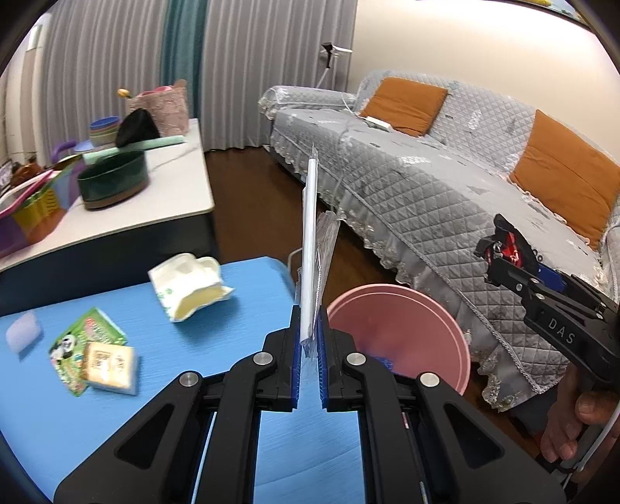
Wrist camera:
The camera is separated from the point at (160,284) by 27.4 centimetres.
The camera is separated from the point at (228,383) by 6.0 centimetres.
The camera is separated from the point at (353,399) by 6.1 centimetres.
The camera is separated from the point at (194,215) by 28.2 centimetres.
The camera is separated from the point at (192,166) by 41.8 centimetres.
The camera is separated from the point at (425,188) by 56.2 centimetres.
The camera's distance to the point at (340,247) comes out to 94.7 centimetres.
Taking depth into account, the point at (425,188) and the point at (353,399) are 61.7 centimetres apart.
